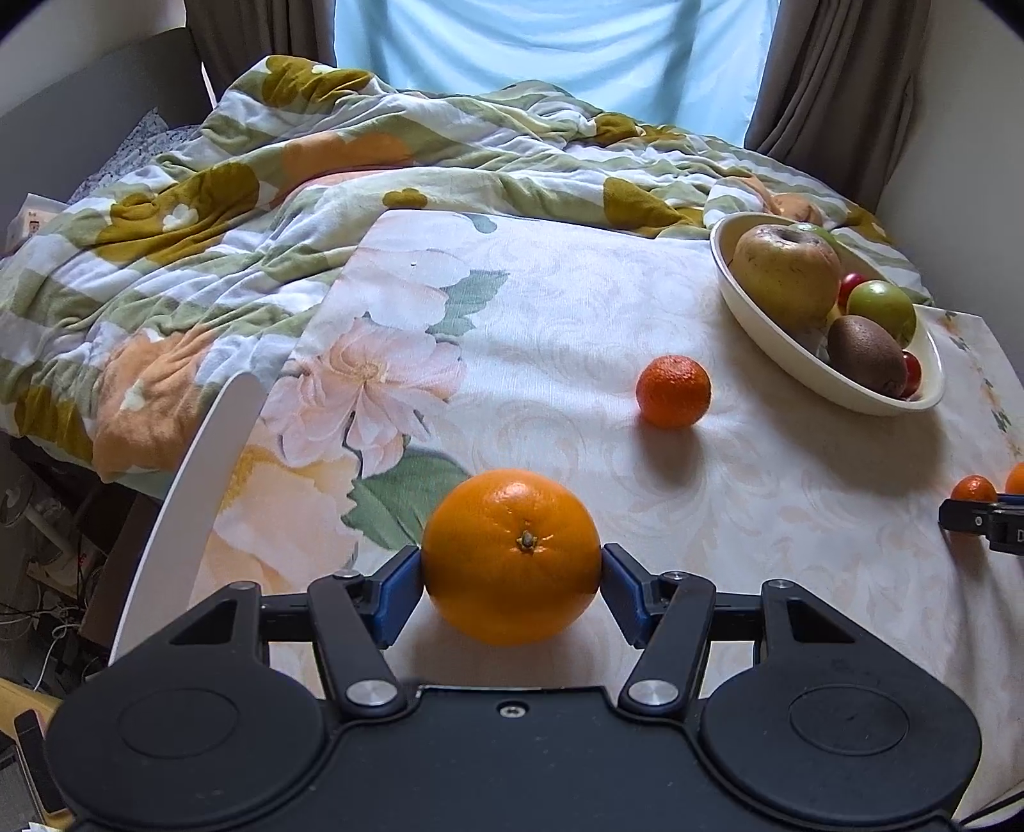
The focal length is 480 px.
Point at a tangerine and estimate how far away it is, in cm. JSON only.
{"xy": [510, 547], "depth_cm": 12.2}
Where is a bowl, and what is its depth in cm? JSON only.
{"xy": [780, 347], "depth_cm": 22.7}
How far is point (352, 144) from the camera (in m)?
0.660
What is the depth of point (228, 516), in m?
0.175
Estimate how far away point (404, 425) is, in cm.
21.2
